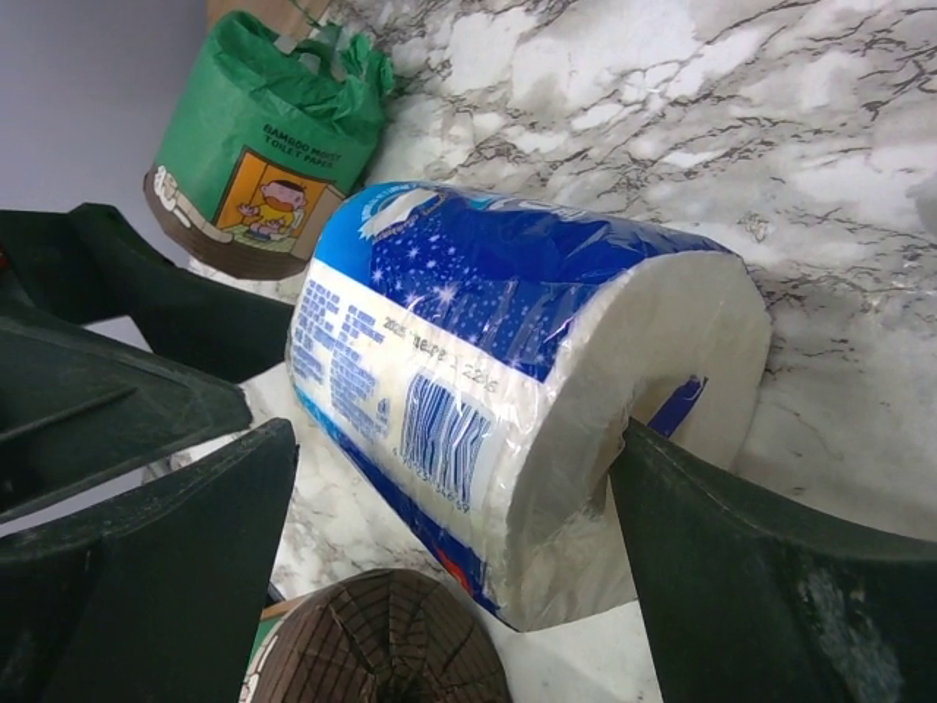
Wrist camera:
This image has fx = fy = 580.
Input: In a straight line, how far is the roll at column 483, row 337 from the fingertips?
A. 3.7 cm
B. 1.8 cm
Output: A.
